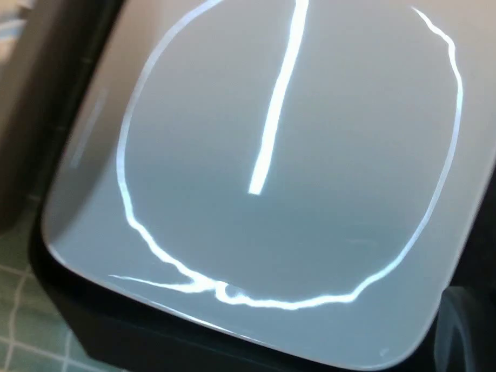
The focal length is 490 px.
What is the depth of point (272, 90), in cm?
30.2
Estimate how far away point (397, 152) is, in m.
0.29
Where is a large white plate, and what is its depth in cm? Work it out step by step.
Position in the image: (290, 227)
Opposite edges: (97, 70), (479, 204)
Span in the image = sqrt((479 - 97)**2 + (204 - 70)**2) = 405 px
Real span ~ 24.5 cm
Depth = focal length * real span / span in the image = 490 * 24.5 / 405 = 29.6 cm
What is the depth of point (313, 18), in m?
0.30
